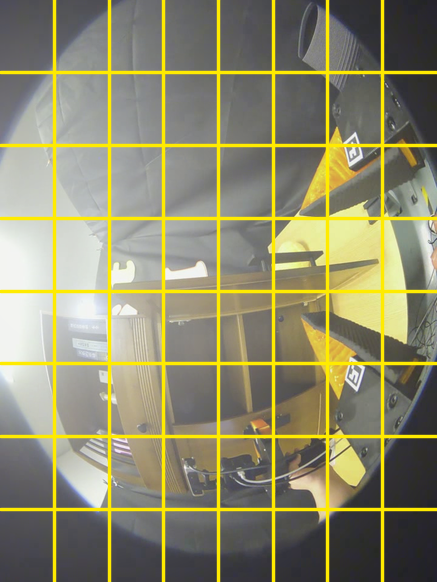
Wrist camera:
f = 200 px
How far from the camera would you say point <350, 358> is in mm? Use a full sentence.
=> The camera sees point <350, 358> at a depth of 70 mm.
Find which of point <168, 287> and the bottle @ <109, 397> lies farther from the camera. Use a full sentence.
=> Of point <168, 287> and the bottle @ <109, 397>, the one sitting further away is the bottle @ <109, 397>.
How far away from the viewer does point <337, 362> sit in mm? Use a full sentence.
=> The z-distance from the camera to point <337, 362> is 88 mm.
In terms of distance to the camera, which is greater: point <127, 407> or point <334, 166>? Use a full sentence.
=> Of point <127, 407> and point <334, 166>, the one sitting further away is point <127, 407>.
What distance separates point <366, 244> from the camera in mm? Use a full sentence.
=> From the lens, point <366, 244> is about 271 mm away.
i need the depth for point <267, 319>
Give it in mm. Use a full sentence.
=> In this image, the depth of point <267, 319> is roughly 690 mm.
